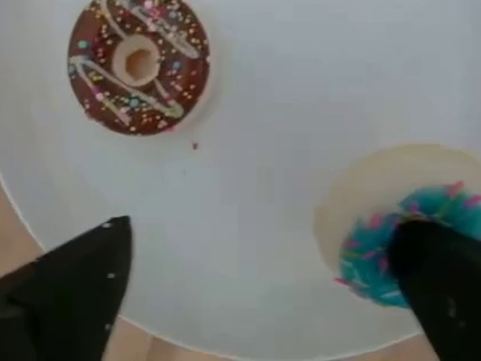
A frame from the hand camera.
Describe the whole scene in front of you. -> A large, round white surface like a plate fills most of the view, with a brownish surface showing past its edge. At the upper left is a donut with brown icing, pale drizzle and colourful sprinkles, and at the lower right is a blurry one with blue icing and pink sprinkles. Your dark gripper fingers reach in from the bottom, with the right one overlapping the blue-iced donut.
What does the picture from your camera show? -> It shows a chocolate-topped donut and a blue-topped donut on a large white round surface, with the dark tips of your gripper at the bottom.
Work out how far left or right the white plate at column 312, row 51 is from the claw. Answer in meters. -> 0.021 right
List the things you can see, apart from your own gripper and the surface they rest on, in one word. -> Donuts
